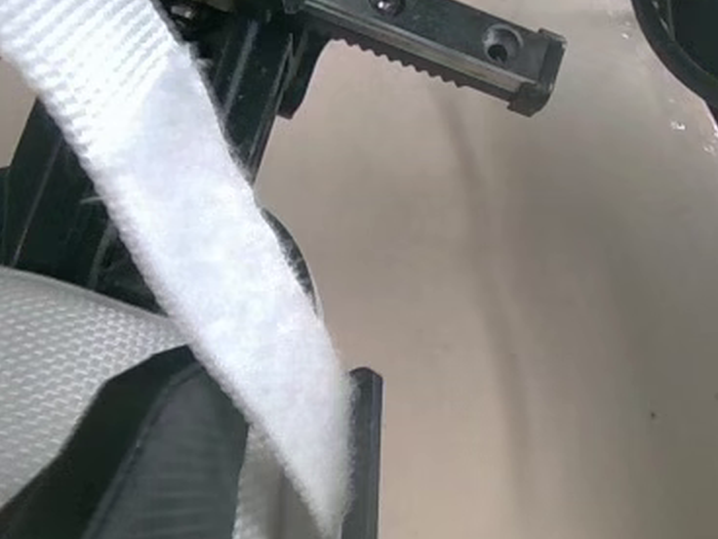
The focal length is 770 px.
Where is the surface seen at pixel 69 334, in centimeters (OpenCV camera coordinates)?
(-3.6, 0.8, 10.0)

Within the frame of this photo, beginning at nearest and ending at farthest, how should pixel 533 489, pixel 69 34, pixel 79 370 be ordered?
pixel 69 34
pixel 79 370
pixel 533 489

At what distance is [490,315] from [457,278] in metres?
0.013

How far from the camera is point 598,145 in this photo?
245 millimetres

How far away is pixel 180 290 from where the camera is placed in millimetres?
72

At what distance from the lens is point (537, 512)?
161 mm

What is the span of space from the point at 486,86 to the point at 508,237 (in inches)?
3.33

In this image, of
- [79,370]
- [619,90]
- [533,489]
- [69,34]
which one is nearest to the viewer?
[69,34]

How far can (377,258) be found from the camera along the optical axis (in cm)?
19.2

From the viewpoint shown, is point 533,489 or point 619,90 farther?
point 619,90

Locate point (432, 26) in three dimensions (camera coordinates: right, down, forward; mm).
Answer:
(12, -39, 126)

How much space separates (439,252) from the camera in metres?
0.199

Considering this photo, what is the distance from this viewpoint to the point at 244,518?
0.091 meters

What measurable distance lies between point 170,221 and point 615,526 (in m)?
0.133

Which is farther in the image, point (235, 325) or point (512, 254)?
point (512, 254)

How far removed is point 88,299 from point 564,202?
154mm

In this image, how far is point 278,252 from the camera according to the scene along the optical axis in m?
0.087

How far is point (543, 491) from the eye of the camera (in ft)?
0.541

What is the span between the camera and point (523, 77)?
127mm

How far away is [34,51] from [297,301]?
1.43 inches

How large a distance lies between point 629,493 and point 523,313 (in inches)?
2.03

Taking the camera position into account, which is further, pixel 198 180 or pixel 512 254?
pixel 512 254

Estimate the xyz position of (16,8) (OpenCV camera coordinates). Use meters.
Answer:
(-0.027, -0.021, 0.066)
